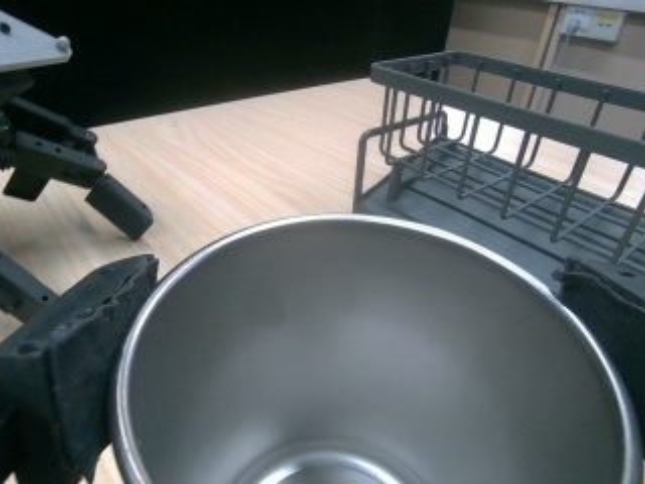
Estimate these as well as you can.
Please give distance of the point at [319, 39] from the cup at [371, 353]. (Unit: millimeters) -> 1203 mm
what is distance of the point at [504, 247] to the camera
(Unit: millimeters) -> 251 mm
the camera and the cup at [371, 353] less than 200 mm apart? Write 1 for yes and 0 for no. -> 1
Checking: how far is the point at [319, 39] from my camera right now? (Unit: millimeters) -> 1167 mm
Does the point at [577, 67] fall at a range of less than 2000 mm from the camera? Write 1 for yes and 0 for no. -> 1
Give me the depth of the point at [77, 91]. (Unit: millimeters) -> 806 mm
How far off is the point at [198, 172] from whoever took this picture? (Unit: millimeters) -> 367 mm
